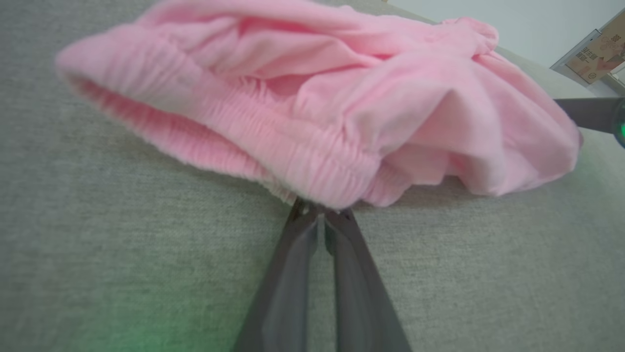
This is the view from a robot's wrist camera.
point (475, 249) depth estimate:
116 mm
point (361, 243) depth estimate:
71 mm
point (470, 233) depth estimate:
119 mm
point (87, 171) depth estimate:
79 mm
point (473, 298) depth estimate:
103 mm
point (181, 287) depth estimate:
72 mm
spatial distance point (87, 171) to point (181, 287):
51 mm
